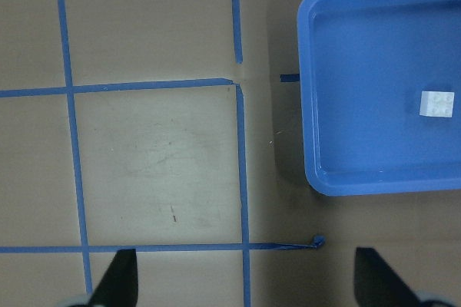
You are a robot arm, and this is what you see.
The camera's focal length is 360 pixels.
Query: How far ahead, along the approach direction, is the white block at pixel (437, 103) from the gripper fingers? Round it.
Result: about 30 centimeters
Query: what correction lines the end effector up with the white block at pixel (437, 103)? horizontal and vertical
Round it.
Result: right by 26 centimeters, then up by 5 centimeters
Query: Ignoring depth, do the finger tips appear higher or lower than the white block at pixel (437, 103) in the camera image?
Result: lower
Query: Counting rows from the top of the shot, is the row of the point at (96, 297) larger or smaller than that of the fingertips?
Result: larger
